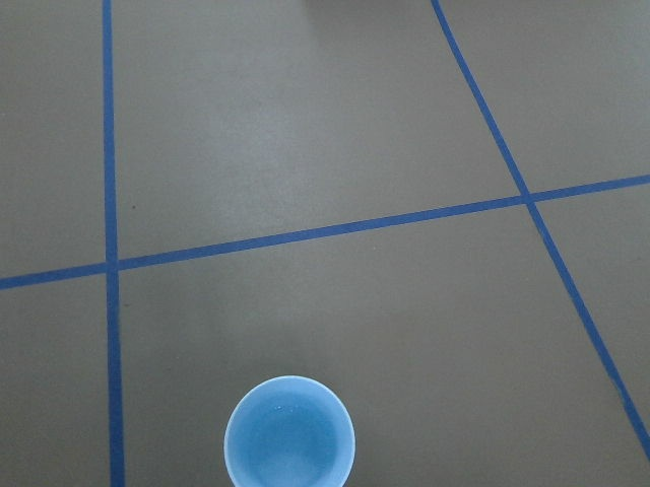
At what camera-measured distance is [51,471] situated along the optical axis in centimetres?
32.2

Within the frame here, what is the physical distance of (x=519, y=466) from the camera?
351mm

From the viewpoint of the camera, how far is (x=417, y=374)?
0.376m

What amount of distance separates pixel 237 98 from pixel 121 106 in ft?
0.381

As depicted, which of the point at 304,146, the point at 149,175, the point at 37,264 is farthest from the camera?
the point at 304,146

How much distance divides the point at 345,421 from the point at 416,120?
32.4 cm

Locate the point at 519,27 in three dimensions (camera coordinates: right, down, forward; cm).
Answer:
(24.5, -27.0, 59.0)

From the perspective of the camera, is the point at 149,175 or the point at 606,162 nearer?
the point at 149,175

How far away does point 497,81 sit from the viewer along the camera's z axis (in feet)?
1.773

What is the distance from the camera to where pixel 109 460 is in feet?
1.077

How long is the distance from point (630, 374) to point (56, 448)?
451 millimetres

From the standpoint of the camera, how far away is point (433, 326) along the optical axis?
39.6cm

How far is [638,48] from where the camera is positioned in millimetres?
593

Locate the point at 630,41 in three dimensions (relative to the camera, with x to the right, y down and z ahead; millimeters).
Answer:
(392, -258, 598)

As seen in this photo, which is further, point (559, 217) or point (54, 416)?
point (559, 217)

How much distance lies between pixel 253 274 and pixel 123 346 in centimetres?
11.6

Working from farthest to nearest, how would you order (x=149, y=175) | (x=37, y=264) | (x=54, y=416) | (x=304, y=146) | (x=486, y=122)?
(x=486, y=122) → (x=304, y=146) → (x=149, y=175) → (x=37, y=264) → (x=54, y=416)

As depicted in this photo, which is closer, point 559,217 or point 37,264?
point 37,264

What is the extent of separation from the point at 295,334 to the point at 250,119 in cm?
23.1

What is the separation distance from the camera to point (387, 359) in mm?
379

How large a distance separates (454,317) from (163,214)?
0.273 metres

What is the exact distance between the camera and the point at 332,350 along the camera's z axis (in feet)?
1.242

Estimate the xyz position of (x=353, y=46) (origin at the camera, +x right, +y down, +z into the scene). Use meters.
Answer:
(0.033, -0.229, 0.546)
